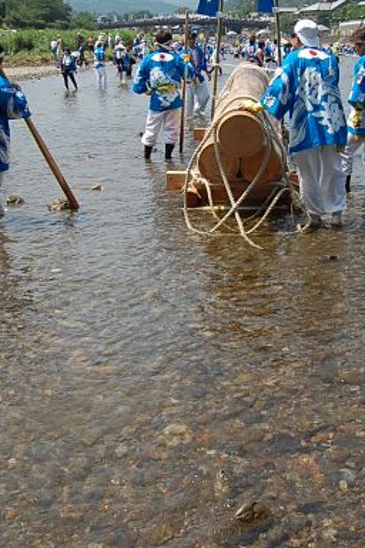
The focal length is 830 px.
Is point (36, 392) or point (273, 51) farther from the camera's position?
point (273, 51)

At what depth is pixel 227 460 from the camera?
13.6 feet

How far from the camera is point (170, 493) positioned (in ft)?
12.8

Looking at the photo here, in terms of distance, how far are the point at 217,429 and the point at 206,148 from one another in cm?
551

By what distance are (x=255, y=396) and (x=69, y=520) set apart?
1425 millimetres

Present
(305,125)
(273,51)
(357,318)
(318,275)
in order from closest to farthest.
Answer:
(357,318) < (318,275) < (305,125) < (273,51)

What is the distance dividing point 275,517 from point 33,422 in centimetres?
159

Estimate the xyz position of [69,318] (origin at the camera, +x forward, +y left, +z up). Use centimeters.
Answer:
(629, 83, -32)

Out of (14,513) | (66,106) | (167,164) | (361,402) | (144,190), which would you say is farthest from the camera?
(66,106)

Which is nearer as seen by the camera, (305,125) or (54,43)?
(305,125)

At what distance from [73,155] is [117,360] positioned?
34.5ft

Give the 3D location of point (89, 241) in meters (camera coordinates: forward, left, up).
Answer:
(8.63, 0.96, 0.34)

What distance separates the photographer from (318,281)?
6909 millimetres

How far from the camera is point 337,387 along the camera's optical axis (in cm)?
483

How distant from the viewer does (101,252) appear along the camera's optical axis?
8.13 m

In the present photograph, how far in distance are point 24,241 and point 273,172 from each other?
9.30 ft

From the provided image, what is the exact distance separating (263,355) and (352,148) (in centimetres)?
560

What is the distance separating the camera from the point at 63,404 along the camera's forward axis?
4.84 metres

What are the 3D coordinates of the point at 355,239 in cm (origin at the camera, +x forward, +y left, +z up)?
(827, -175, 34)

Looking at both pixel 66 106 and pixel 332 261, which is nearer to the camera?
pixel 332 261

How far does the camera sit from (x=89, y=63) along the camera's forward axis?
69369mm

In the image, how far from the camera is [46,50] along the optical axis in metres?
76.1

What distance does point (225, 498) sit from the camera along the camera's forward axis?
3830 millimetres
